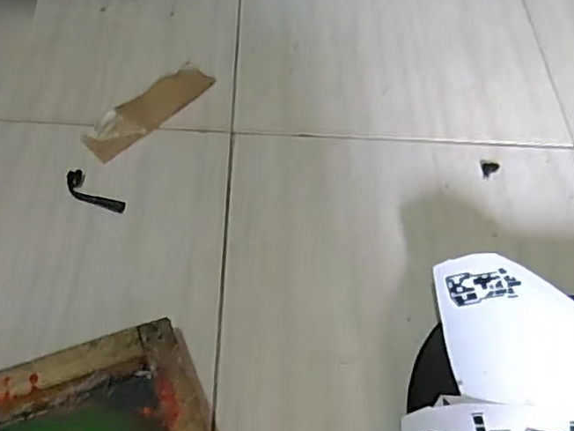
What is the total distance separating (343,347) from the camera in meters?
0.547

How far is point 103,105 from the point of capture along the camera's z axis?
0.714m

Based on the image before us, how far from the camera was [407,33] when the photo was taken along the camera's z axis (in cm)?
80.9

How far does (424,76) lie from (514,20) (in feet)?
0.590

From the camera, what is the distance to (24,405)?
1.519ft

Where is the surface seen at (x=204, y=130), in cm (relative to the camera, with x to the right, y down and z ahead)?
(-10.0, -10.2, 68.9)

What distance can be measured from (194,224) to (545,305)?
33.9 centimetres

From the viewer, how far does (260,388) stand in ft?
1.704

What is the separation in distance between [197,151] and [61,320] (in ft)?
0.818

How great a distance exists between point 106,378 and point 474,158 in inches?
18.47

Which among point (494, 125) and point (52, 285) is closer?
point (52, 285)

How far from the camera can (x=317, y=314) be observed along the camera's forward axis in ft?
1.845

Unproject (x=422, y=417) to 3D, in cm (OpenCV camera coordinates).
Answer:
(10.7, 16.2, 48.1)

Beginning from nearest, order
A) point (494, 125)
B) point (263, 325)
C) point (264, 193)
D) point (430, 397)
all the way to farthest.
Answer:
point (430, 397) < point (263, 325) < point (264, 193) < point (494, 125)

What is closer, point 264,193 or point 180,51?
point 264,193

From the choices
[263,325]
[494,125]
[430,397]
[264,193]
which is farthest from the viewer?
[494,125]

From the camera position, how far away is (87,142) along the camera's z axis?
0.652 m

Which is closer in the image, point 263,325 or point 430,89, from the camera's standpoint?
point 263,325

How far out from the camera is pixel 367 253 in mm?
609

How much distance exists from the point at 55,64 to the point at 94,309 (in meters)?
0.373

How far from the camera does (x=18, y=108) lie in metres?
0.693

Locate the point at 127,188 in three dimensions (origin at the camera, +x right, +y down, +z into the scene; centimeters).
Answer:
(-17.8, -3.0, 62.9)

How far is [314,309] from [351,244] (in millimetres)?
86
